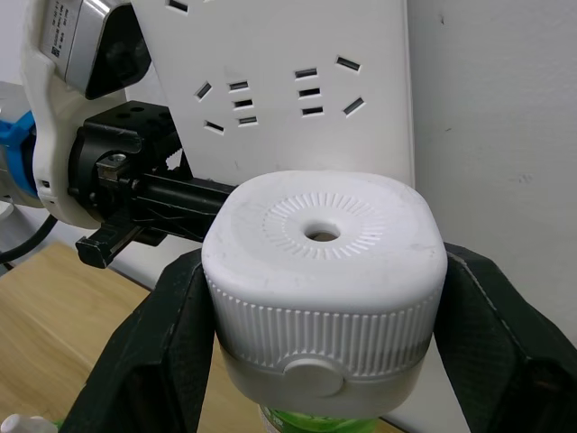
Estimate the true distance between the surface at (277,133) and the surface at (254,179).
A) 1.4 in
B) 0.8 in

B) 0.8 in

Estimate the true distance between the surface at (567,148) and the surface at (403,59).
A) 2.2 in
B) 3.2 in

B) 3.2 in

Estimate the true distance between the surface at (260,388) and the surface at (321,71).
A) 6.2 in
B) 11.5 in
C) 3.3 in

C) 3.3 in

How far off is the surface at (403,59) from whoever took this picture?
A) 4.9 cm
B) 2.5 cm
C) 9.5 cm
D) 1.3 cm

C) 9.5 cm

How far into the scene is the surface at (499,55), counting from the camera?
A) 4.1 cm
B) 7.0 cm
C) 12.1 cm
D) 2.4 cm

C) 12.1 cm

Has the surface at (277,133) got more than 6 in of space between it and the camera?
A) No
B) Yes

A) No

